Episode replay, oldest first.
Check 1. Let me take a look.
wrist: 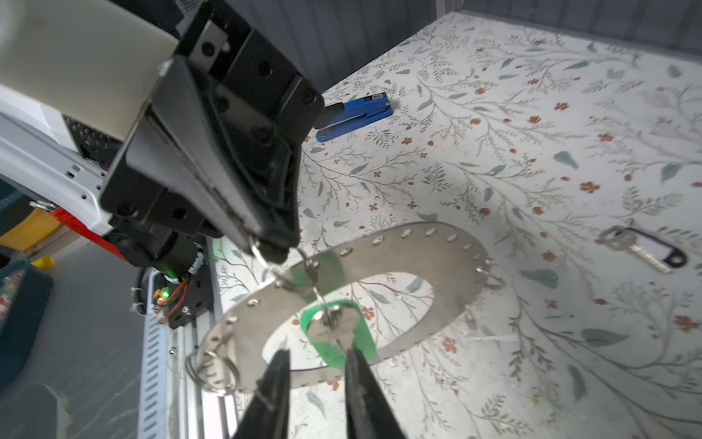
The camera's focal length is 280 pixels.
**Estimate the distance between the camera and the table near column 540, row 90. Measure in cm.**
approximately 46.1 cm

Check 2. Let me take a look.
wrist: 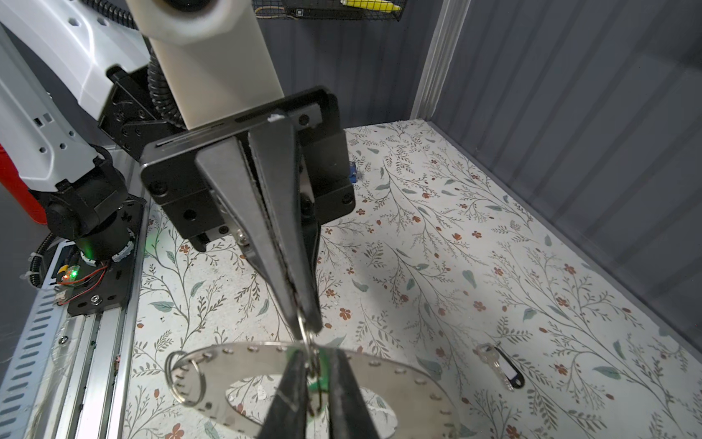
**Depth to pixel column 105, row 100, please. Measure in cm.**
approximately 19.4 cm

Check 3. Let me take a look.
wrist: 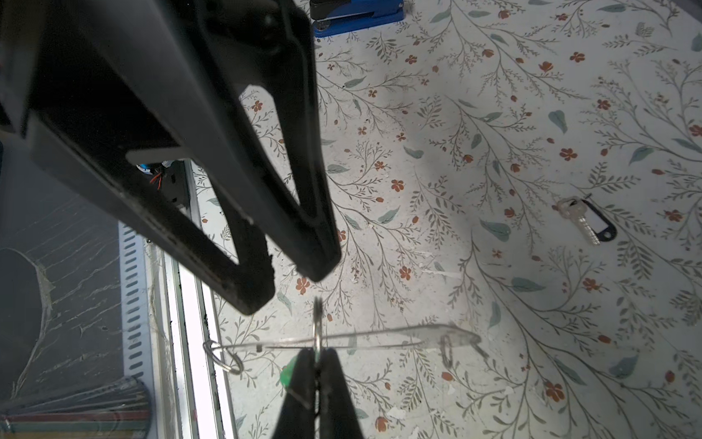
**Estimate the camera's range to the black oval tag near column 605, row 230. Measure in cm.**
approximately 33.4 cm

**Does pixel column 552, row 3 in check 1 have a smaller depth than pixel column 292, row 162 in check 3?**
nope

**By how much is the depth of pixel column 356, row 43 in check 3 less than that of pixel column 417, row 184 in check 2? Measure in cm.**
17.1 cm

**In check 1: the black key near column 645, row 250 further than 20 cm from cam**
yep

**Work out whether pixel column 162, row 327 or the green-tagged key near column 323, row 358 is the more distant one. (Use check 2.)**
pixel column 162, row 327

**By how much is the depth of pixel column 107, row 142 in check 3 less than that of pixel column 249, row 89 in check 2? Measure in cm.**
5.6 cm

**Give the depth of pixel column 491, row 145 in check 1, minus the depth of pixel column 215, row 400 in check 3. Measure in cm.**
11.3 cm

